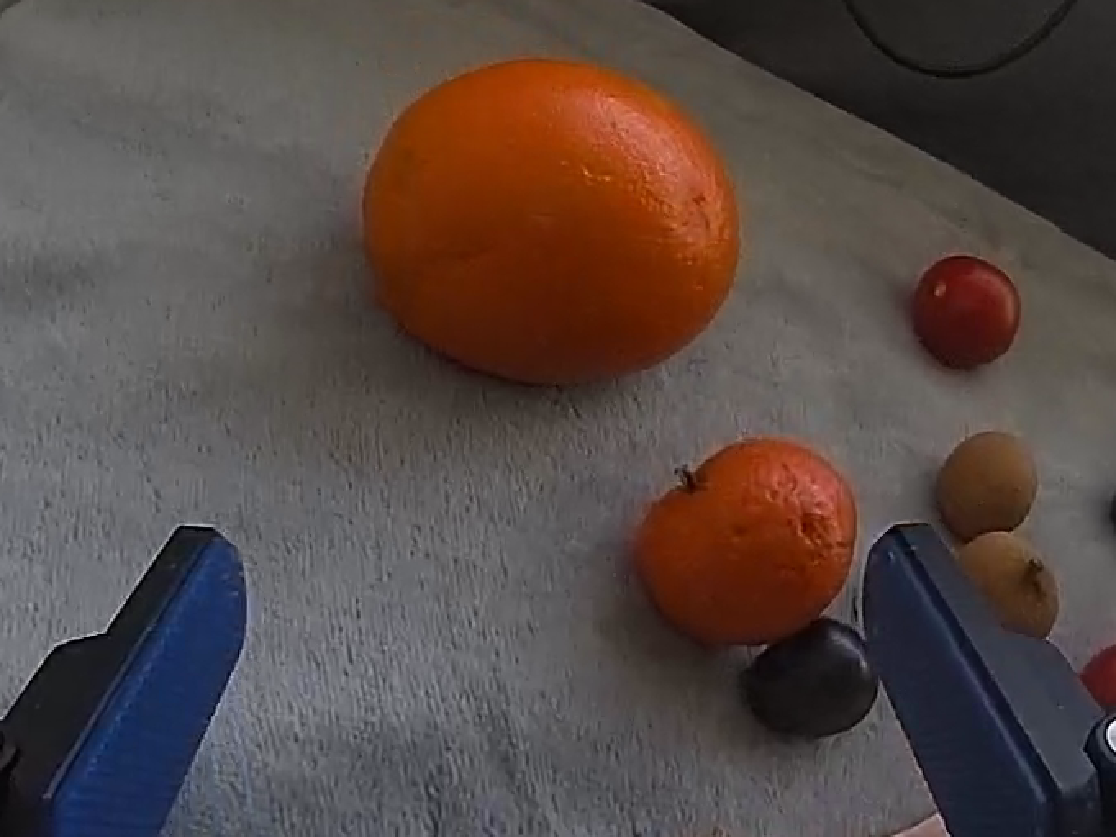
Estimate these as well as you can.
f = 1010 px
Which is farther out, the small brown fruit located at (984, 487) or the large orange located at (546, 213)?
It's the small brown fruit.
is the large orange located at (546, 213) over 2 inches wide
Yes.
